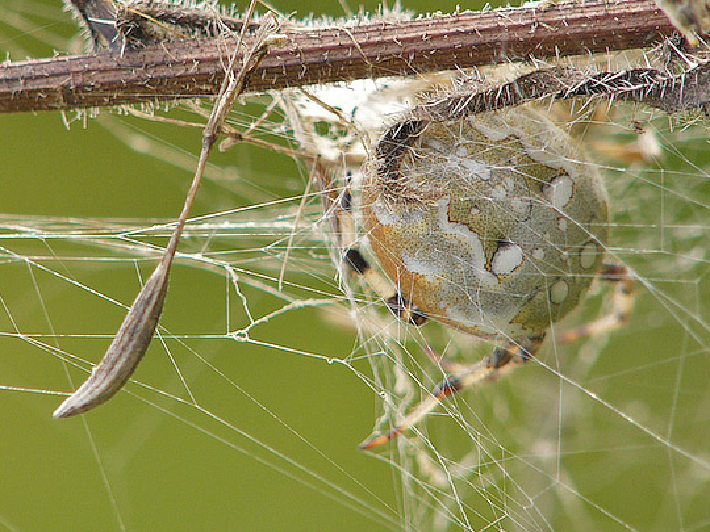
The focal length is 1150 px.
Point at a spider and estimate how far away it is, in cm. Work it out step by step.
Position in the image: (485, 237)
Opposite edges: (456, 121), (517, 360)
Size in the image = sqrt((517 - 456)^2 + (360 - 121)^2) = 247 px
Real size ≈ 1.3 cm
Depth = focal length * real size / size in the image = 1150 * 1.3 / 247 = 6.1 cm
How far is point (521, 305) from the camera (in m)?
0.061
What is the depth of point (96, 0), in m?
0.061
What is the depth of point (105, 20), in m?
0.061
